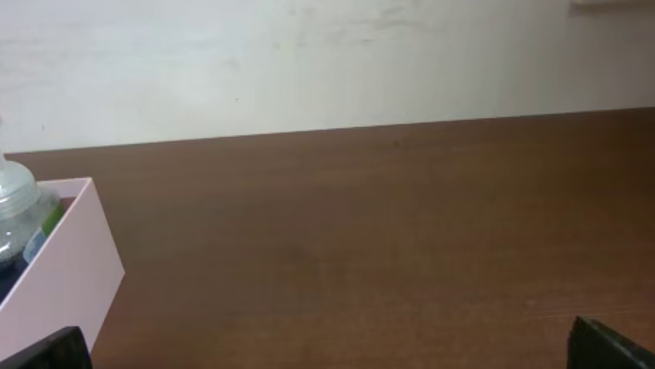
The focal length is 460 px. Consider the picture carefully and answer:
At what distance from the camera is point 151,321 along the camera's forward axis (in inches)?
13.14

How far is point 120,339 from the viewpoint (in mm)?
320

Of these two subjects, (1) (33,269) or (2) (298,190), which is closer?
(1) (33,269)

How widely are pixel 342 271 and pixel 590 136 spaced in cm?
38.7

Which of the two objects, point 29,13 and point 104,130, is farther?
point 104,130

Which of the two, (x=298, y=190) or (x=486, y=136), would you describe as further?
(x=486, y=136)

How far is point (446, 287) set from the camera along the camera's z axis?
1.157 ft

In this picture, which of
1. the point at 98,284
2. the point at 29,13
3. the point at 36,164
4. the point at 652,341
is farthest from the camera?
the point at 36,164

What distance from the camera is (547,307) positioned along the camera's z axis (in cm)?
33.0

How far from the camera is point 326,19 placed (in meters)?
0.548

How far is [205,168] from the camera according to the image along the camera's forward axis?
54.1 cm

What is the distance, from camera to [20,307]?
232 millimetres

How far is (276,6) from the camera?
0.539 meters

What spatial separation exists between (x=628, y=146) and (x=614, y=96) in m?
0.103

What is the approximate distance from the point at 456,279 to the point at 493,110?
1.081 feet

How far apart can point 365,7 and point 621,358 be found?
52.1 cm

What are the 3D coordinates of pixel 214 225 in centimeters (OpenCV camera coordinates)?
(-10.8, 3.9, 43.8)

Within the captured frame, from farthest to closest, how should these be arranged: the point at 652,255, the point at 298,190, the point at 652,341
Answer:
the point at 298,190, the point at 652,255, the point at 652,341

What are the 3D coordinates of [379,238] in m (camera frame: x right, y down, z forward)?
(0.045, 0.047, 0.408)

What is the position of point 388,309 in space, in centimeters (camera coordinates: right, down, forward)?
(4.3, 9.0, 33.4)

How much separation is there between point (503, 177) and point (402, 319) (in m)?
0.235

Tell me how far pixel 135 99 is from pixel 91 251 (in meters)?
0.314

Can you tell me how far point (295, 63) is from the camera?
574mm
